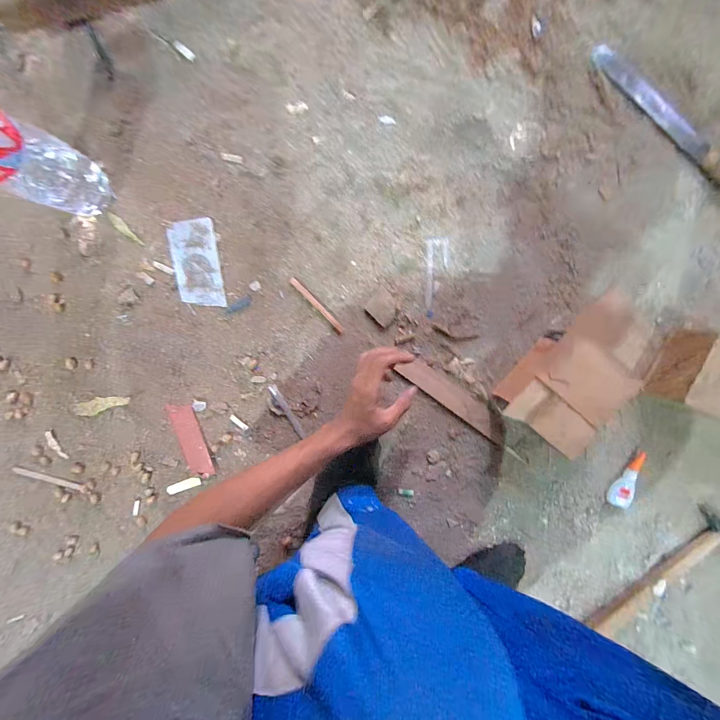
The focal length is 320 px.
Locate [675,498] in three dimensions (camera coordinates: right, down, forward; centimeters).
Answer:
(54.8, 24.1, 55.7)

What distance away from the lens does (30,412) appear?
0.56 metres

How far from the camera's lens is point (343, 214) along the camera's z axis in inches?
20.74

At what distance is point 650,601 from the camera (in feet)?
1.96

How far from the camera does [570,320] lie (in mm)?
524

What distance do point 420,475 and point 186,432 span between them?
0.41m

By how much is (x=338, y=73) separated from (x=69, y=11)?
1.391 ft

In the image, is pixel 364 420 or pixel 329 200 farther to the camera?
pixel 329 200

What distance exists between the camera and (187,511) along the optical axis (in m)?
0.39

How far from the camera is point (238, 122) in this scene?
1.669 ft

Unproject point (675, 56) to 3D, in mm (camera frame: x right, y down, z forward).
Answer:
(496, -477, 504)

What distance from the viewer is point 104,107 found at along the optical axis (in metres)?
0.51

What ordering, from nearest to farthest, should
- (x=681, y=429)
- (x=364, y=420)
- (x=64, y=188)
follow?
(x=364, y=420), (x=64, y=188), (x=681, y=429)

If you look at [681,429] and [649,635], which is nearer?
[681,429]

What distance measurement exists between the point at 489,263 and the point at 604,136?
25.5 centimetres

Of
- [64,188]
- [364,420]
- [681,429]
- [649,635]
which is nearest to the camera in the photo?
[364,420]

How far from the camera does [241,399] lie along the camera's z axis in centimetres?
55.4

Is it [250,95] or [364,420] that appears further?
[250,95]

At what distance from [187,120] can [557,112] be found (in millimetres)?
582

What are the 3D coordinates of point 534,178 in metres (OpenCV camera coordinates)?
(0.277, -0.288, 0.509)

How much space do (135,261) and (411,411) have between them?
52.6 cm

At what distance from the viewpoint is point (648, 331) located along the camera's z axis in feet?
1.74

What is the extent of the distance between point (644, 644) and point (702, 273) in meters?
0.68
